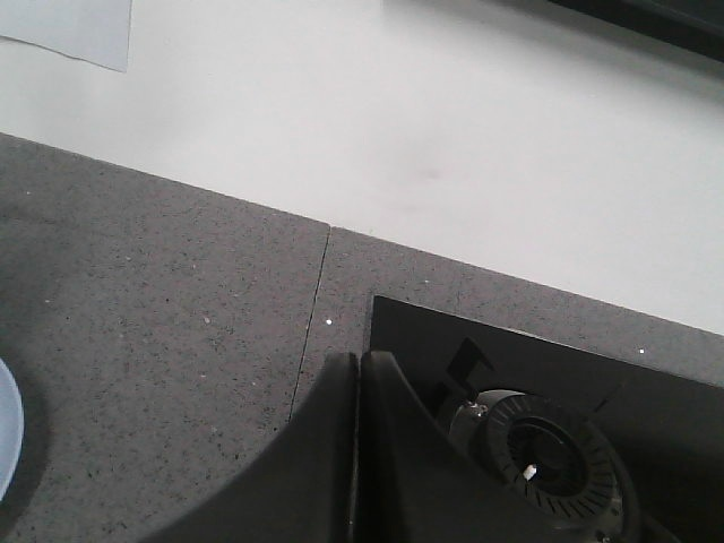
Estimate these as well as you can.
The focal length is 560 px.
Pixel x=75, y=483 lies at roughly thirty-six centimetres from the camera.
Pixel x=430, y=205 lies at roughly sixty-two centimetres from the camera.
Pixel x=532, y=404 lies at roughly forty-eight centimetres from the camera.
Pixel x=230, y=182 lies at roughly sixty-two centimetres from the camera.
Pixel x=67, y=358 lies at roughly forty-three centimetres from the camera.
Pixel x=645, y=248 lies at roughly sixty-three centimetres from the camera.
